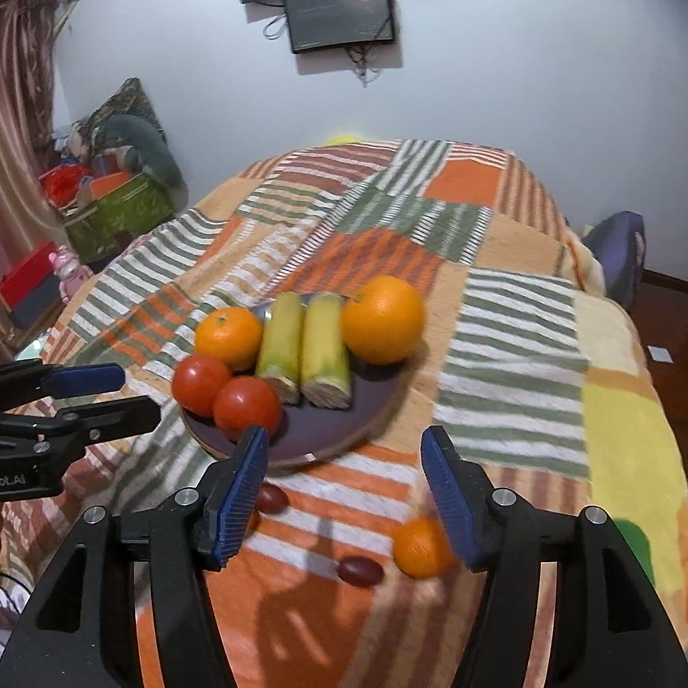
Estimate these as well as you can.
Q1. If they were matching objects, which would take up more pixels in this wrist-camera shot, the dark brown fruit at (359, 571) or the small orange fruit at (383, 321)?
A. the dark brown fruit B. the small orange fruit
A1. A. the dark brown fruit

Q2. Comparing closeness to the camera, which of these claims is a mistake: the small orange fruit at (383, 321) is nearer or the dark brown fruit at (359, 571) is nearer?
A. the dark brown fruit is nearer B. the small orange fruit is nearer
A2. B. the small orange fruit is nearer

